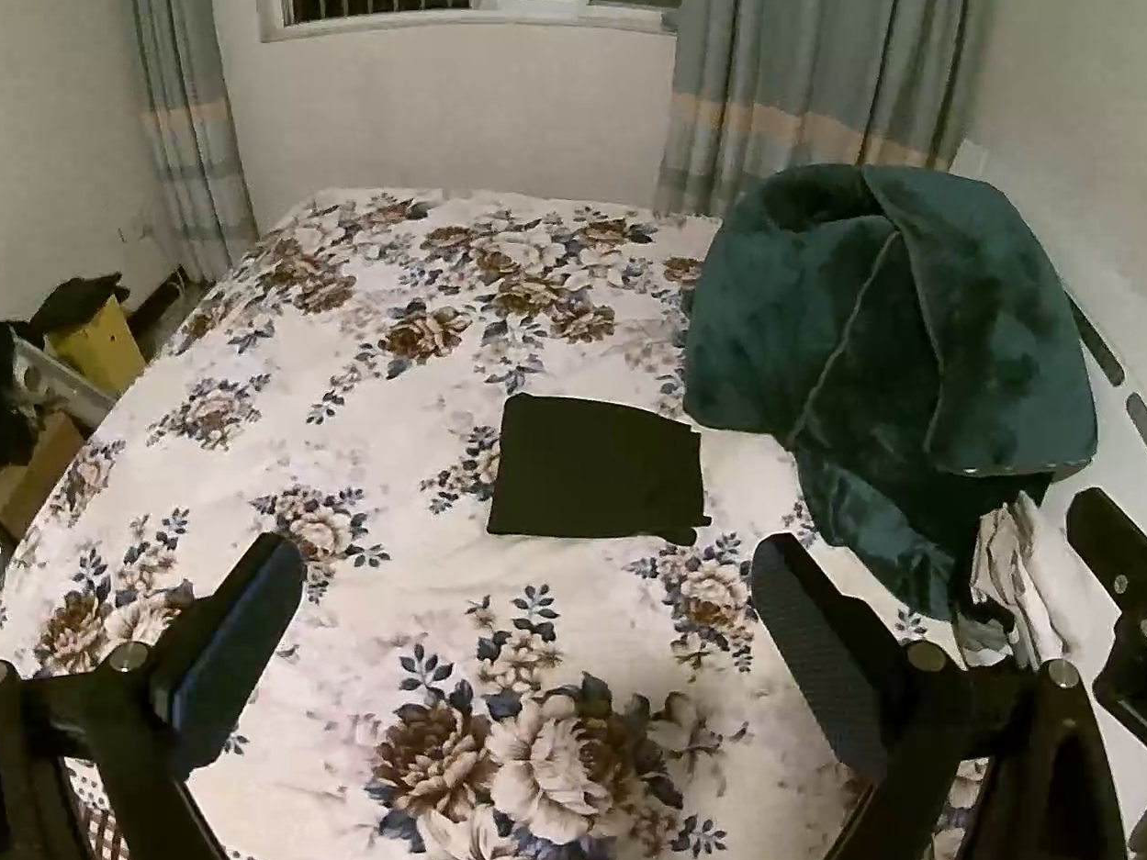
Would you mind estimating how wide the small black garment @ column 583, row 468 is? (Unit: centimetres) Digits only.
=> 31.5
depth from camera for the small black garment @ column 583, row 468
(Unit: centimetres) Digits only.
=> 85.3
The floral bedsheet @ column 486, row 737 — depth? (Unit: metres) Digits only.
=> 0.561
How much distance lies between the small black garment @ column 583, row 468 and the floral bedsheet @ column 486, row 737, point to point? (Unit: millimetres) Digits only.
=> 427
